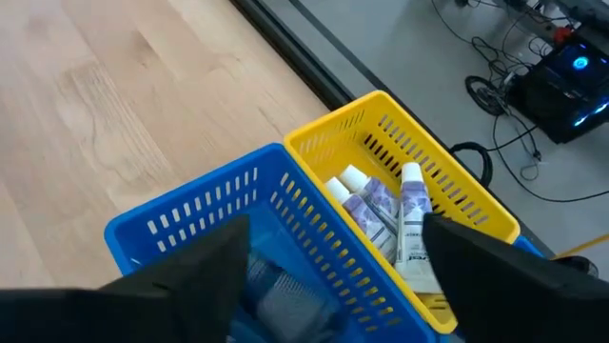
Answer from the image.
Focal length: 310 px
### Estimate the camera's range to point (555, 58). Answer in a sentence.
It's about 1686 millimetres away.

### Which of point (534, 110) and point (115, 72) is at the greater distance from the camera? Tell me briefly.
Point (534, 110), I'd say.

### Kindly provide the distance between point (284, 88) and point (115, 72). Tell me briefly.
Approximately 151 millimetres.

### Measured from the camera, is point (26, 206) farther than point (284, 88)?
Nope.

